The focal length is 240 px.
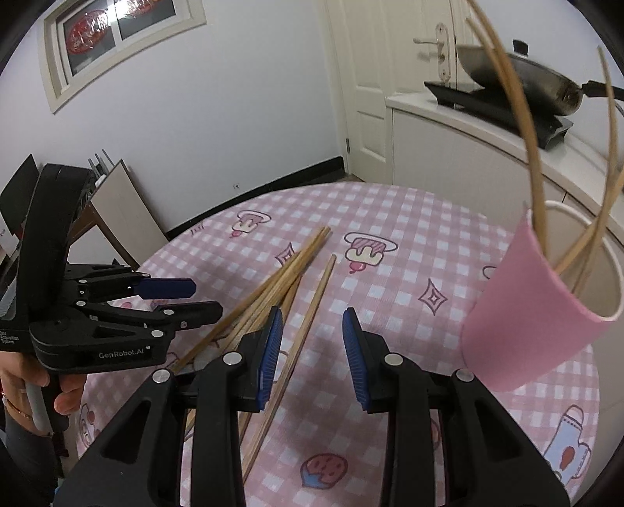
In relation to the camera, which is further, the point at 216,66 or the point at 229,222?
the point at 216,66

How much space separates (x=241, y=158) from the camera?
138.3cm

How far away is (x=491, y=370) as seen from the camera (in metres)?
0.109

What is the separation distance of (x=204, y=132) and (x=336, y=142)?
90.7 cm

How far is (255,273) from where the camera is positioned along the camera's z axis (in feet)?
0.760

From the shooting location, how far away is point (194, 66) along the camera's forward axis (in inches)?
35.17

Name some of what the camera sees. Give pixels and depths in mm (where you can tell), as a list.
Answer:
- chopsticks (281, 281): 211 mm
- pink cup (518, 312)

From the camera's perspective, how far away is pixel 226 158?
4.385 feet

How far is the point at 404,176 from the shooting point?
0.499m

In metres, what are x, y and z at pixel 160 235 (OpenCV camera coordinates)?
(-0.922, -0.117, 1.276)

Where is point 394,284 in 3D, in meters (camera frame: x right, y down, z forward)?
(0.071, 0.025, 0.195)

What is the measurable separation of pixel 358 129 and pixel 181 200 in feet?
3.960

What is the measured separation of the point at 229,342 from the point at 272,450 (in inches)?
3.73

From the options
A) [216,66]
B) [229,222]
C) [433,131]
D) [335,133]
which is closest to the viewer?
[229,222]

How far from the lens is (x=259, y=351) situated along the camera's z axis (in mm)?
82

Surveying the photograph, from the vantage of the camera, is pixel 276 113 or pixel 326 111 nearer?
pixel 276 113

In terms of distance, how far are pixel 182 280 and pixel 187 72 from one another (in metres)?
1.353

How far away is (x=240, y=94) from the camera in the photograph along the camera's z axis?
44.13 inches
